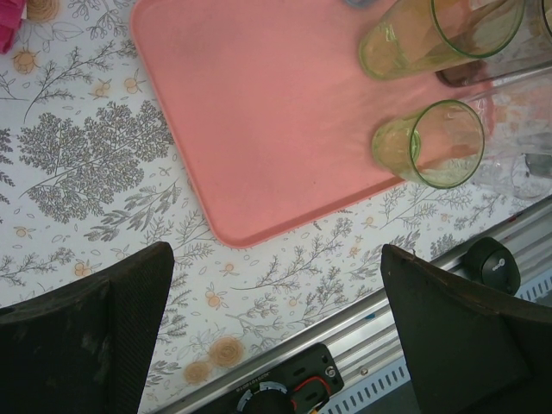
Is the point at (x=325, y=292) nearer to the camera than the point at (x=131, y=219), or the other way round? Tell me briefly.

The point at (x=131, y=219) is closest.

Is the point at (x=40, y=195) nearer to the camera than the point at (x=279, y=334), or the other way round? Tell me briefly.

The point at (x=40, y=195) is closest.

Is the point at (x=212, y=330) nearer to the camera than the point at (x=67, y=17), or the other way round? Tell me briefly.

The point at (x=67, y=17) is closest.

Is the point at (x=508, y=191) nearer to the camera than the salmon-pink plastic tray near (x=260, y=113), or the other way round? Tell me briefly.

The salmon-pink plastic tray near (x=260, y=113) is closest.

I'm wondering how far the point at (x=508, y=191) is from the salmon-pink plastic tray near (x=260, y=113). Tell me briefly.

About 13.6 in.

